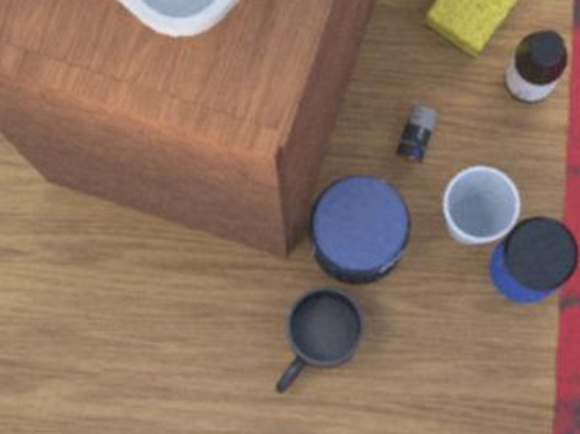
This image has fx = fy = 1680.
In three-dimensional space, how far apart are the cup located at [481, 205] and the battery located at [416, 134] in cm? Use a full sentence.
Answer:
The actual distance between the cup located at [481, 205] and the battery located at [416, 134] is close to 9 centimetres.
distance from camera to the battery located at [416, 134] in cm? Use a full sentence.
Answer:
Judging by eye, the battery located at [416, 134] is 156 centimetres from the camera.
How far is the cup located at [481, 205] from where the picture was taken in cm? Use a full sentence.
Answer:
Measured from the camera, the cup located at [481, 205] is 157 centimetres away.
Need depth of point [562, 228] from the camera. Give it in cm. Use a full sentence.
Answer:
Relative to the camera, point [562, 228] sits at a depth of 145 centimetres.
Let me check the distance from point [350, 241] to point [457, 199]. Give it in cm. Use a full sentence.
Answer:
Taking depth into account, point [350, 241] and point [457, 199] are 15 centimetres apart.
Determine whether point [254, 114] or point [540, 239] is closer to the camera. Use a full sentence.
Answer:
Of point [254, 114] and point [540, 239], the shallower in depth is point [254, 114].
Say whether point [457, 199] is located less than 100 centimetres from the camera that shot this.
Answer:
No.
